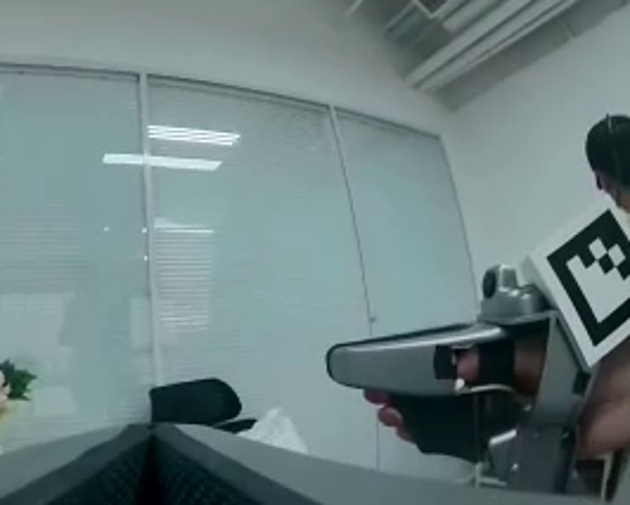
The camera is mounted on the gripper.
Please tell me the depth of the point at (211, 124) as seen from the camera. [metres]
about 1.54 m
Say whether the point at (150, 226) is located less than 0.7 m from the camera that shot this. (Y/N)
N
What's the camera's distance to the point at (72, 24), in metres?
about 1.20 m
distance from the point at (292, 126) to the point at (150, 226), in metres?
about 0.96 m
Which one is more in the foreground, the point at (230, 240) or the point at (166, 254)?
the point at (166, 254)
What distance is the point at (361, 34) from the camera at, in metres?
about 2.56 m
